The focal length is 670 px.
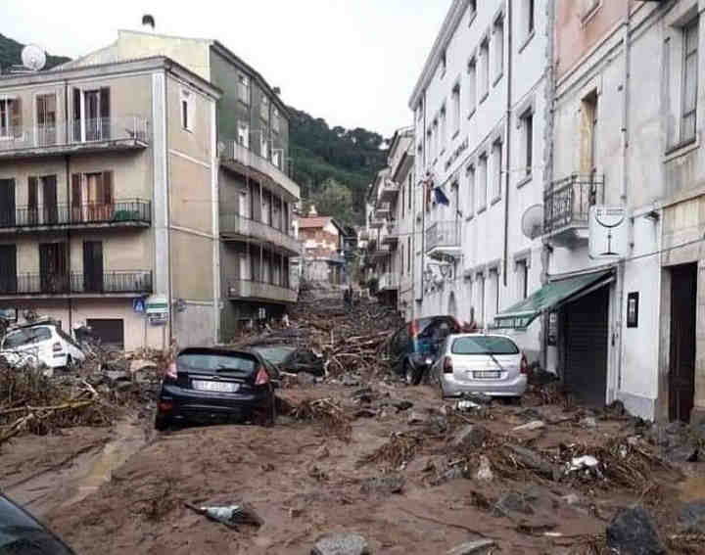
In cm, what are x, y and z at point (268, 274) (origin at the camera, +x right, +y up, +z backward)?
(-561, 20, -4469)

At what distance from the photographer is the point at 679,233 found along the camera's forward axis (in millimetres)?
10156

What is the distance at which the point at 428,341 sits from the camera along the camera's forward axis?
19188mm

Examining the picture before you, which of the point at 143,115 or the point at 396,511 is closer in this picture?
the point at 396,511

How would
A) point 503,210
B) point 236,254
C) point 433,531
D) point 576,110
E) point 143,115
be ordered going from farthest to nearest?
point 236,254 → point 143,115 → point 503,210 → point 576,110 → point 433,531

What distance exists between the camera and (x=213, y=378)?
1039cm

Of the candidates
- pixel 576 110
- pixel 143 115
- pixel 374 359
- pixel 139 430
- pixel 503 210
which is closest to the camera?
pixel 139 430

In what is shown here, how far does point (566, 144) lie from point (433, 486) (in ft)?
33.6

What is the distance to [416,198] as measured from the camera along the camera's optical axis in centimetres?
3859

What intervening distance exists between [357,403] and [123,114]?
23.4m

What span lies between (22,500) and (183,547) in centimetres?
282

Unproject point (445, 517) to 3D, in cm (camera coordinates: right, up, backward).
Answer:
(85, -220, -613)

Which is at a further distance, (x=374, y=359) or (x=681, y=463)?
(x=374, y=359)

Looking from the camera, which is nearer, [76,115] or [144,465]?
[144,465]

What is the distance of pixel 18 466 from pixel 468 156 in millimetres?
19450

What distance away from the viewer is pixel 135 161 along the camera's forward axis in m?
32.6

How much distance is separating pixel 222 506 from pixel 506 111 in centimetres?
1577

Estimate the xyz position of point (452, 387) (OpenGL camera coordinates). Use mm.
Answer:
(2089, -2283, -13883)

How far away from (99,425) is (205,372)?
276cm

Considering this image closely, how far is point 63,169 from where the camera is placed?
34.0 m

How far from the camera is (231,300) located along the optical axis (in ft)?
124

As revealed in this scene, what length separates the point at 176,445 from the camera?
9172 mm

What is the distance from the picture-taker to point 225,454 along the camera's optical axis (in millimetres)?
8695
